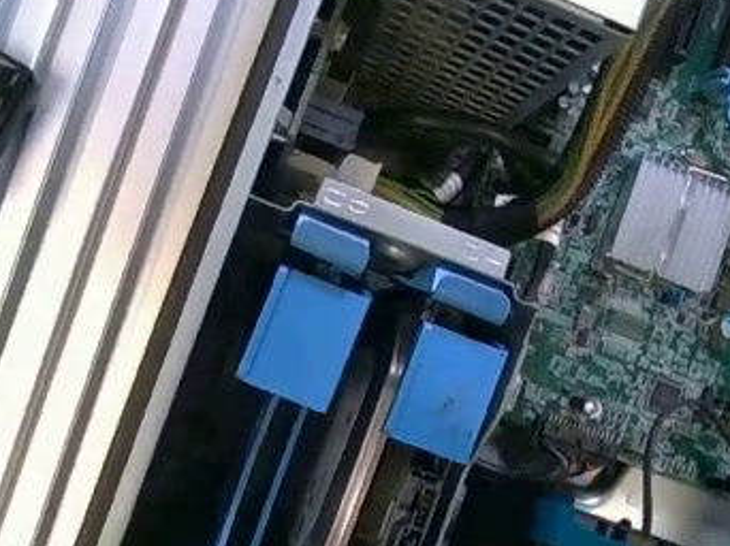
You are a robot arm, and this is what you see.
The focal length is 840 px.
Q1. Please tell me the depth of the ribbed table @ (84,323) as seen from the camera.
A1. 32.6cm

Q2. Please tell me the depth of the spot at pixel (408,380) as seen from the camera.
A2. 17.9cm

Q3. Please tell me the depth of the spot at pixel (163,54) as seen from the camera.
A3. 33.9cm

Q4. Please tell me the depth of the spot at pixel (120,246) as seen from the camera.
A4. 33.0cm

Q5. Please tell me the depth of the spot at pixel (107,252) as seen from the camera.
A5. 32.9cm

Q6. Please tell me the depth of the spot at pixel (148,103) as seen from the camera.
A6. 33.6cm

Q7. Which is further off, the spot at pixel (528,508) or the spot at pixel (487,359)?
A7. the spot at pixel (528,508)

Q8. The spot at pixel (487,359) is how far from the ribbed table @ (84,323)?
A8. 19.7cm

